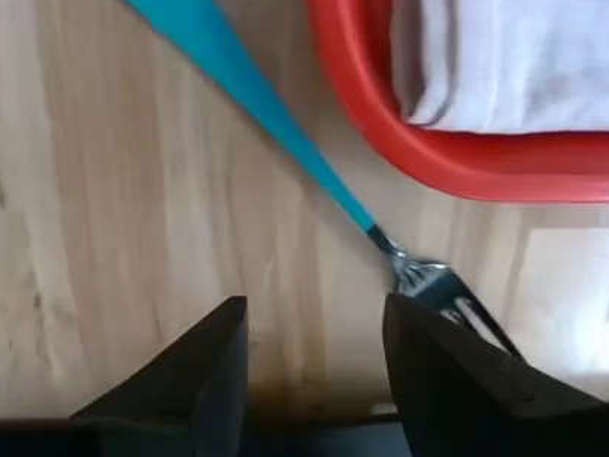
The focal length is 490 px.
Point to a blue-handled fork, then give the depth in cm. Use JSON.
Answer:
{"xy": [260, 96], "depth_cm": 14.9}

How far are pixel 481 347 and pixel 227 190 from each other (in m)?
0.101

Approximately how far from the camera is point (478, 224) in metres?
0.181

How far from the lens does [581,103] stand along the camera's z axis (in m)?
0.154

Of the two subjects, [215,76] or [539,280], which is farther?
[539,280]

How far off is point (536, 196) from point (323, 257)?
0.233 feet

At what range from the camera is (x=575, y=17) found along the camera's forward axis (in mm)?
148

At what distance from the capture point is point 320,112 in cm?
15.5

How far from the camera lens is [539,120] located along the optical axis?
0.151 meters

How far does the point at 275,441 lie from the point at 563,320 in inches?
5.03

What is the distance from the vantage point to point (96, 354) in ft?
0.562

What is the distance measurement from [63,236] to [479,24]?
0.461 ft

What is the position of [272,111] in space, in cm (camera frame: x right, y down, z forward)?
(-1.0, -3.7, 15.1)

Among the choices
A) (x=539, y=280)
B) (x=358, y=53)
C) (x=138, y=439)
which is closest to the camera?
(x=138, y=439)

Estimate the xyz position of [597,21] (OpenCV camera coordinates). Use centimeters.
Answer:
(8.7, -6.1, 15.0)

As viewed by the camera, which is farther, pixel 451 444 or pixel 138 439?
pixel 451 444

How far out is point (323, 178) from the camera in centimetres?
16.2

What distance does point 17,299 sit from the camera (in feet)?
0.517
